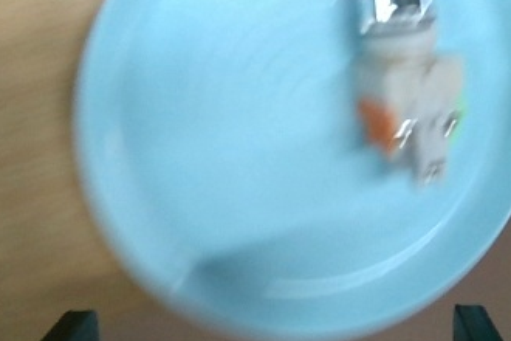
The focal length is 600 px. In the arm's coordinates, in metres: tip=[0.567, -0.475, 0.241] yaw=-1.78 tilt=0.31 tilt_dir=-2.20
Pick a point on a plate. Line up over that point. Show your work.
Plate: at (242, 196)
Spot straight below the gripper: (235, 211)
Error right in the image ≈ 0.003 m
Error up in the image ≈ 0.006 m
Image right, in the arm's axes = (cos(yaw), sin(yaw)) = (cos(-1.78), sin(-1.78)) = (-0.208, -0.978)
Image up, in the arm's axes = (-sin(yaw), cos(yaw)) = (0.978, -0.208)
Move = error right * image right + error up * image up = 0.003 * (-0.208, -0.978) + 0.006 * (0.978, -0.208) = (0.005, -0.004) m
Goal = tip + move = (0.567, -0.475) + (0.005, -0.004) = (0.572, -0.479) m
Length of the move = sqrt(0.005^2 + (-0.004)^2) = 0.006 m
Lined up before moving (within 0.02 m)? 0.006 < 0.02, so yes
